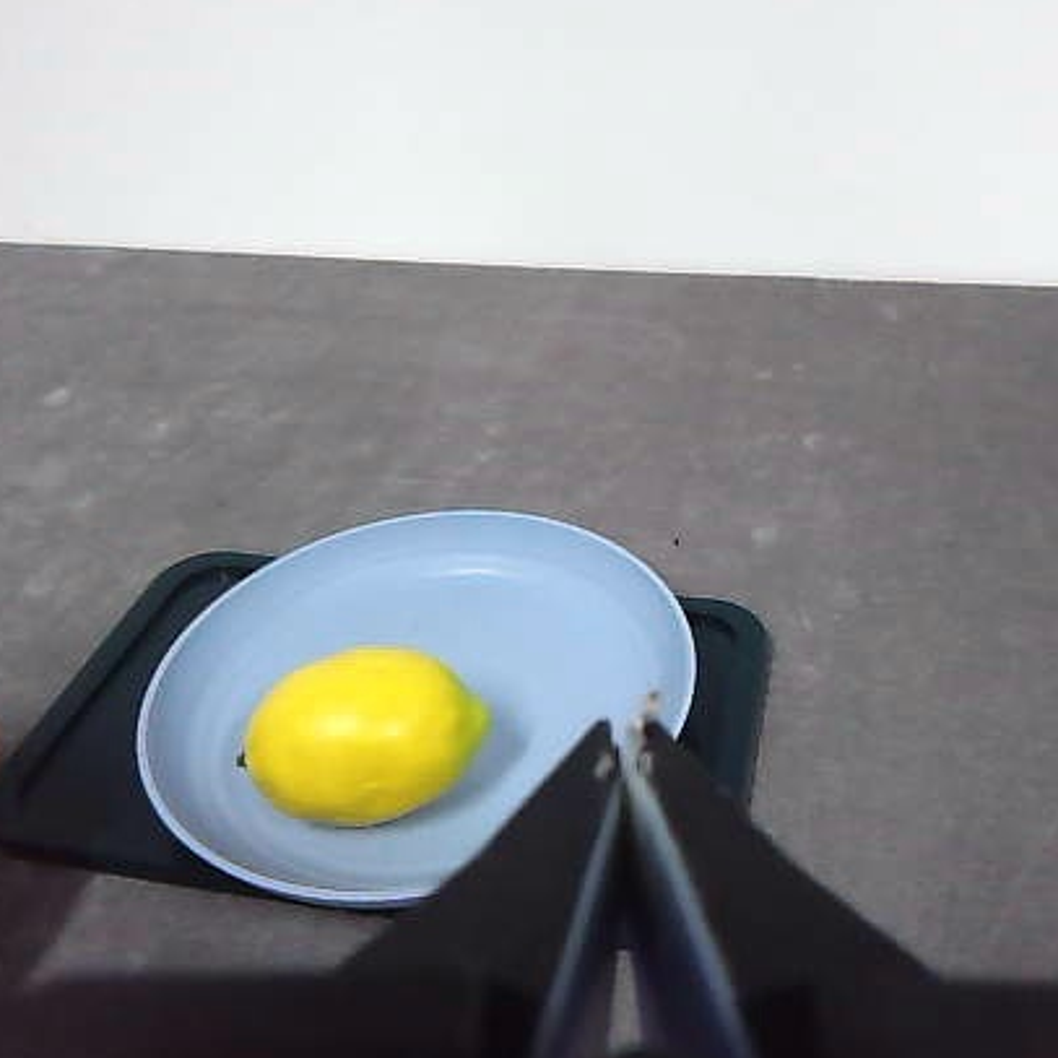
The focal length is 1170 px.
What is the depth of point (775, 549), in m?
0.538
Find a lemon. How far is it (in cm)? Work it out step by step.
Location: (362, 731)
Edges: (257, 789), (464, 686)
Apparent size = sqrt((464 - 257)**2 + (789 - 686)**2) = 231 px
Actual size ~ 7.4 cm
Distance from the camera = focal length * actual size / apparent size = 1170 * 7.4 / 231 = 37.5 cm
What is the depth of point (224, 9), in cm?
73.7
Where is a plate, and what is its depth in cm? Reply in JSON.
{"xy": [503, 593], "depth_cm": 49.6}
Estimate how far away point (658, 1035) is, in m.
0.106
